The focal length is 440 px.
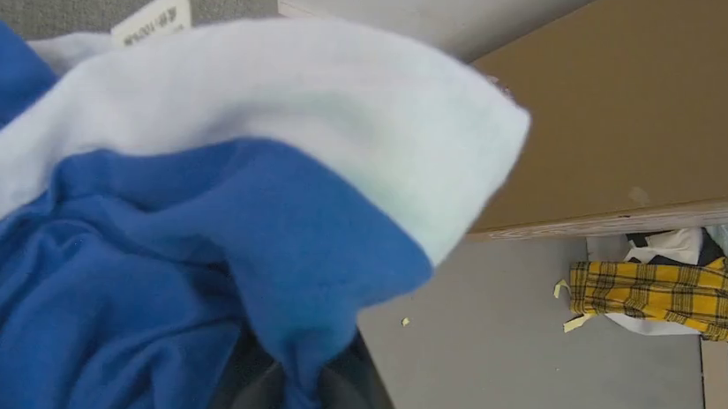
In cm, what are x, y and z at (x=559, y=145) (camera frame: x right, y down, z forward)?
(21.8, -6.6, 53.0)

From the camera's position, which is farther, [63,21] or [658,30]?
[658,30]

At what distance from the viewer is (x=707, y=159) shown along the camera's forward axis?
0.410 metres

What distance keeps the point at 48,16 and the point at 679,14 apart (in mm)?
539

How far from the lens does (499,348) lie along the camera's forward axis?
2.585ft

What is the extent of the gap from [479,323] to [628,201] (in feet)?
1.216

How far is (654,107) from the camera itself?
46.3 centimetres

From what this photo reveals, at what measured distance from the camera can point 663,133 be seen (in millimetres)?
444

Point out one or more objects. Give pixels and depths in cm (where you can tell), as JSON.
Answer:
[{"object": "small white label", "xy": [151, 14]}, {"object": "garment", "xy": [4, 293]}, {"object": "brown cardboard panel", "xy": [665, 99], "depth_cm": 45.8}, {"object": "yellow plaid cloth", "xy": [657, 298]}]

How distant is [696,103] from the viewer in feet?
1.404

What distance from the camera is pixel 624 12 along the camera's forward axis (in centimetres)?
51.1

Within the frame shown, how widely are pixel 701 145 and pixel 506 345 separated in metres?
0.497

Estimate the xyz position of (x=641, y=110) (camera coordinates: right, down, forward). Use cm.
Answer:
(27.2, -9.2, 47.3)

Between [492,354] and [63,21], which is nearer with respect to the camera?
[63,21]

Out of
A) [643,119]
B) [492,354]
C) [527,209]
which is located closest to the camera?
[643,119]

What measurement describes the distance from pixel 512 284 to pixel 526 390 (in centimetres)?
19.9

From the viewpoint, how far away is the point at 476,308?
75.9 cm

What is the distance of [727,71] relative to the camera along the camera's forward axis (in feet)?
1.356
